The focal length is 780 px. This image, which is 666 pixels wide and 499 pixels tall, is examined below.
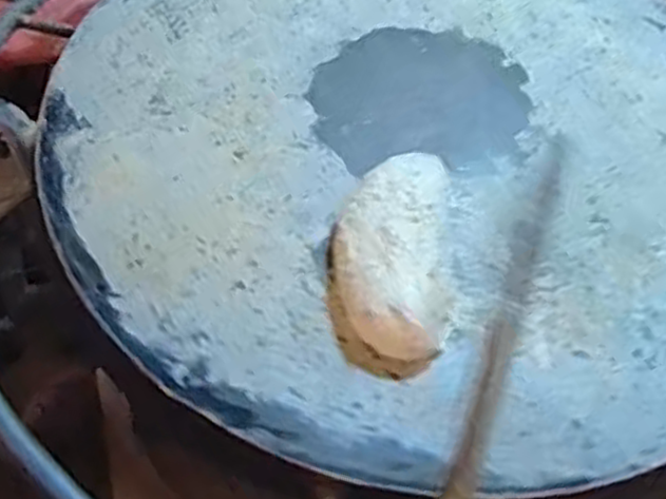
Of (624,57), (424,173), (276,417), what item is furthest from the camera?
(624,57)

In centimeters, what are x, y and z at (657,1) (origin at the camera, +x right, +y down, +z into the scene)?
(33.3, -25.8, 80.4)

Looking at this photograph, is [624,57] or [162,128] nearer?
[162,128]

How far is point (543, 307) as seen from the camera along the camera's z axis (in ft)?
1.913

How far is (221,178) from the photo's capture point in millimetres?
617

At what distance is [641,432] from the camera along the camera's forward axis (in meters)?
0.543

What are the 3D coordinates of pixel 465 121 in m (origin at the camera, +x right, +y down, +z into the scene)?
(0.113, -0.112, 0.673)

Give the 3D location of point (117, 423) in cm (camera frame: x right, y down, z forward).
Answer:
(-24.4, 19.2, 89.8)

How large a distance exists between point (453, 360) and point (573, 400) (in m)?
0.081

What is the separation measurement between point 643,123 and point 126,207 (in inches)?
17.75

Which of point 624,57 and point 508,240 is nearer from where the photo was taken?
point 508,240

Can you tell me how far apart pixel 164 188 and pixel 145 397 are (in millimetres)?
367

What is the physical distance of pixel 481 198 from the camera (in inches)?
24.80

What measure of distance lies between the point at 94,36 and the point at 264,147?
210 mm

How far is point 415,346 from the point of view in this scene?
20.89 inches

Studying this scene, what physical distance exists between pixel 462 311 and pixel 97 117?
337 millimetres

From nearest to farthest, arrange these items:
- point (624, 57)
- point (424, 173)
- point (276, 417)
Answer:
point (276, 417), point (424, 173), point (624, 57)

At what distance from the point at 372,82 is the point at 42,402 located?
809 millimetres

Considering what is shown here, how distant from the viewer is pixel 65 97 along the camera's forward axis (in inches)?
25.79

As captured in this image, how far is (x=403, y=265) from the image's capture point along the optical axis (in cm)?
54.1

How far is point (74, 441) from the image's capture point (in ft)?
3.864

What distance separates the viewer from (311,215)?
0.606 meters
